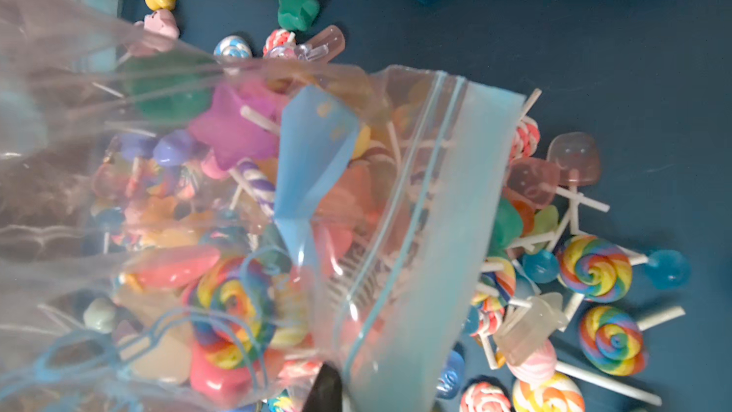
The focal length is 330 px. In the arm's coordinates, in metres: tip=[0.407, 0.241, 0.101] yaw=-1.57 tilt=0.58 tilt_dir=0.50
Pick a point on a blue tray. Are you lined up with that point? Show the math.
Blue tray: at (656, 75)
Where the gripper would land: (408, 300)
Error right in the image ≈ 0.107 m
Error up in the image ≈ 0.100 m
Image right, in the arm's axes = (cos(yaw), sin(yaw)) = (cos(-1.57), sin(-1.57)) = (0.001, -1.000)
Image up, in the arm's axes = (-sin(yaw), cos(yaw)) = (1.000, 0.001)
Move = error right × image right + error up × image up = 0.107 × (0.001, -1.000) + 0.100 × (1.000, 0.001) = (0.100, -0.107) m
Goal = tip + move = (0.407, 0.241) + (0.100, -0.107) = (0.507, 0.134) m
Length of the move = √(0.100² + (-0.107)²) = 0.146 m
Lined up (within 0.02 m)? 0.146 ≥ 0.02, so no
